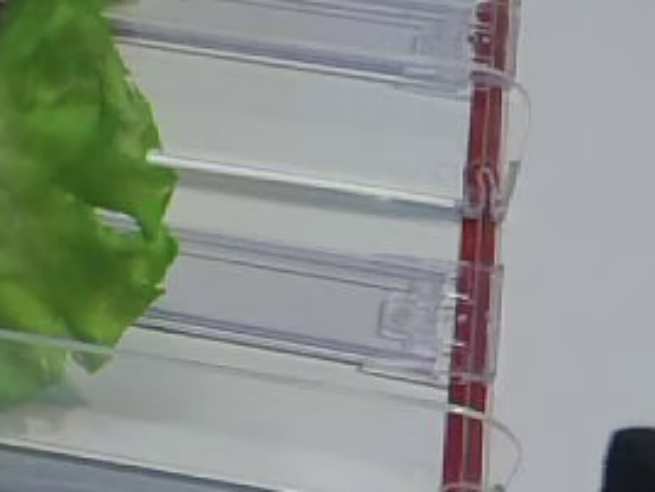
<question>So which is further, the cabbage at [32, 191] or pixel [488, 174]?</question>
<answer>Looks like pixel [488, 174].</answer>
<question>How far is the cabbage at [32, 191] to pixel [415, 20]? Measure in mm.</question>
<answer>Best guess: 186 millimetres.</answer>
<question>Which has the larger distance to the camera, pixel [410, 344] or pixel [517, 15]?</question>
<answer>My answer is pixel [517, 15].</answer>
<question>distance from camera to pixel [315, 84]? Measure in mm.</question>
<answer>The depth is 402 millimetres.</answer>
